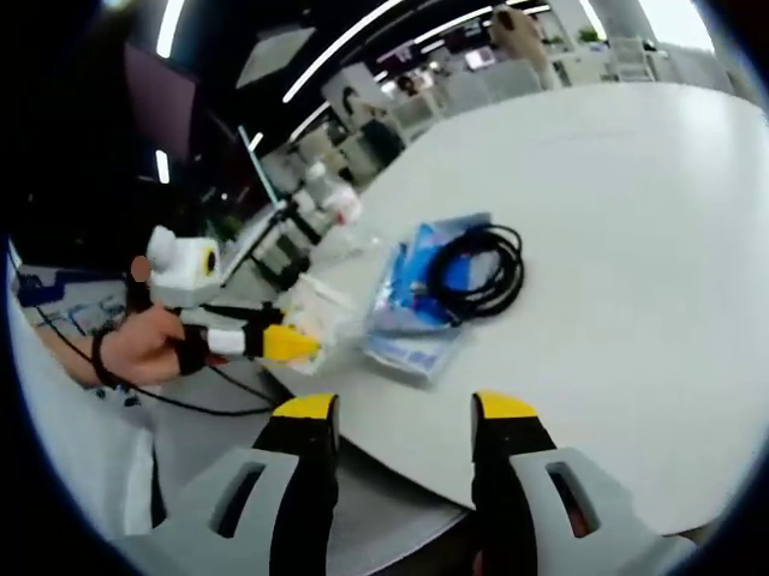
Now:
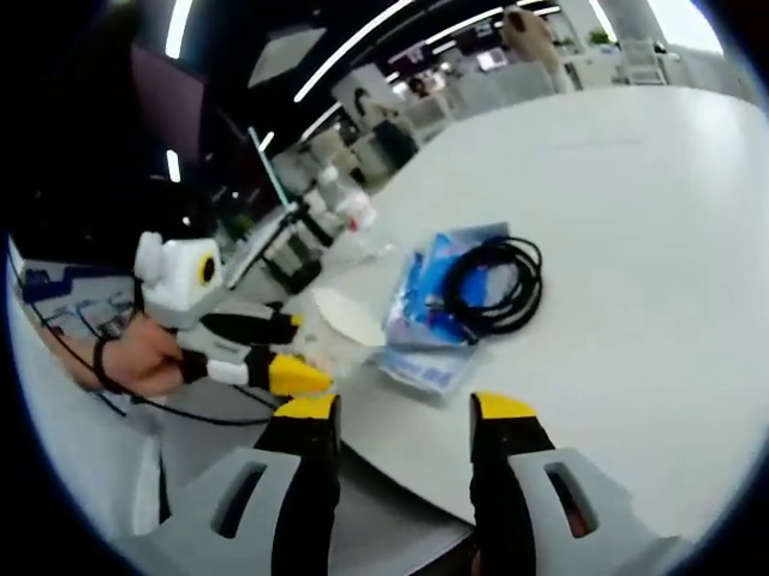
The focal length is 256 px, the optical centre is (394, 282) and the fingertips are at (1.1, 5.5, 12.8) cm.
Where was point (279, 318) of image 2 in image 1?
[270, 310]
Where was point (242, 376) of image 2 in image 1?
[239, 342]
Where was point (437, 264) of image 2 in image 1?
[422, 253]
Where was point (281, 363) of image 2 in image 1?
[276, 330]
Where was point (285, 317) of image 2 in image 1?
[276, 310]
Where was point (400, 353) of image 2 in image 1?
[386, 338]
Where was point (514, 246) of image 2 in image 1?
[496, 234]
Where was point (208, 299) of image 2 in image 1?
[209, 289]
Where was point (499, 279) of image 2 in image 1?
[481, 265]
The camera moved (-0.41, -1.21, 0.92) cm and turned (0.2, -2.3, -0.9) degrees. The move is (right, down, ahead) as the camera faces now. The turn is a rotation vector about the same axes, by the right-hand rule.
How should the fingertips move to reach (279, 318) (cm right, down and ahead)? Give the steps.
Match in image 1: (270, 310)
Lens distortion: too large to triangulate
Depth by eye ~ 23.0 cm
Right of the camera ~ -11.3 cm
Down from the camera ~ 3.5 cm
Offset = (right, down, depth) - fingertips = (-11.3, 3.5, 23.0) - (1.1, 5.5, 12.8) = (-12.4, -2.0, 10.2) cm
Would closing now pinch that exact spot? no
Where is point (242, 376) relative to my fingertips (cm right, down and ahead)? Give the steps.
Match in image 1: (239, 342)
Lens distortion: too large to triangulate
Depth by eye ~ 15.4 cm
Right of the camera ~ -11.2 cm
Down from the camera ~ 6.9 cm
Offset = (right, down, depth) - fingertips = (-11.2, 6.9, 15.4) - (1.1, 5.5, 12.8) = (-12.3, 1.4, 2.6) cm
Would closing now pinch that exact spot? no
